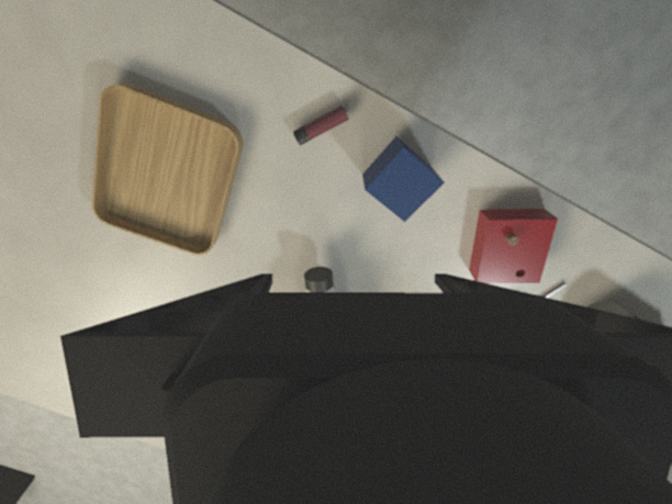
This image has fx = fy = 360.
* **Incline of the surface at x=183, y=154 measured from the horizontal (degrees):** 0°
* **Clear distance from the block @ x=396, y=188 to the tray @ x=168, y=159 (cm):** 11.7 centimeters
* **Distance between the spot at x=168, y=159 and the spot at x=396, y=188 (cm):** 22.0 centimeters
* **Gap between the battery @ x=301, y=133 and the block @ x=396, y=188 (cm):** 4.3 centimeters
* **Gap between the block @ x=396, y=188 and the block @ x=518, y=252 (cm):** 6.7 centimeters
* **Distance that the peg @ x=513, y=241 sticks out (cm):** 0.8 centimeters
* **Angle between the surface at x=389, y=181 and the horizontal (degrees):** 0°
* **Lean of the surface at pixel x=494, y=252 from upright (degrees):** 90°
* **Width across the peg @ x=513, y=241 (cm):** 0.9 centimeters
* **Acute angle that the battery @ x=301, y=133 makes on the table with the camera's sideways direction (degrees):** 27°
